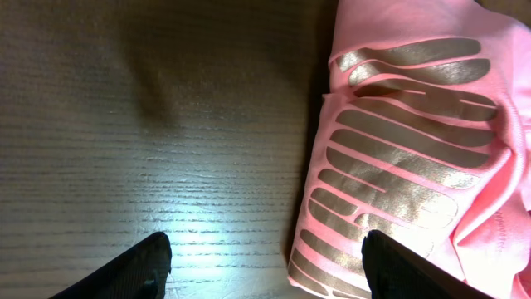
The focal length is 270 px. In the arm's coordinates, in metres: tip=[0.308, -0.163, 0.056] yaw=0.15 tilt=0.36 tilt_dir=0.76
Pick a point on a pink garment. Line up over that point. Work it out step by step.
Pink garment: at (417, 174)
Where the gripper would land: (231, 180)
Gap right in the picture ≈ 0.082 m
Gap up in the picture ≈ 0.014 m
Picture right, in the arm's axes = (cos(yaw), sin(yaw)) = (cos(0.15), sin(0.15)) = (0.989, 0.149)
Picture up, in the arm's axes = (-sin(yaw), cos(yaw)) = (-0.149, 0.989)
Move = gap right * picture right + gap up * picture up = 0.082 * (0.989, 0.149) + 0.014 * (-0.149, 0.989) = (0.079, 0.026) m
Target = tip + move = (0.308, -0.163) + (0.079, 0.026) = (0.387, -0.137) m
Distance to move = sqrt(0.079^2 + 0.026^2) = 0.083 m
Lined up before the move (within 0.02 m)? 0.083 >= 0.02, so no
